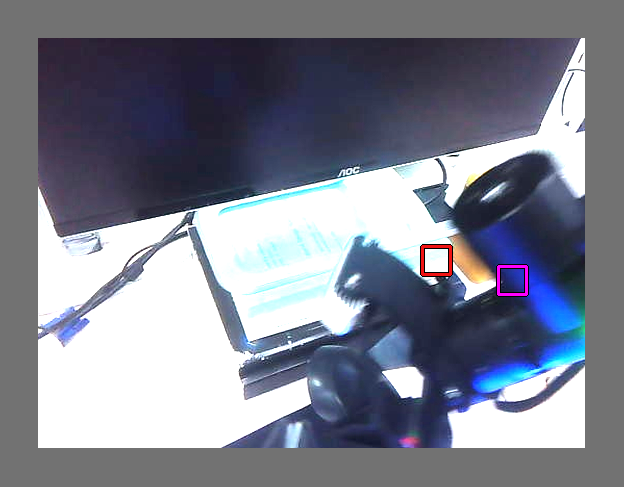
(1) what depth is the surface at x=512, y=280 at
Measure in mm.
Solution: 235 mm
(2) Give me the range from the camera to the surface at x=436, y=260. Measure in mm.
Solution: 557 mm
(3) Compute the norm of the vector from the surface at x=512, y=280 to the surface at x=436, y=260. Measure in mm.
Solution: 325 mm
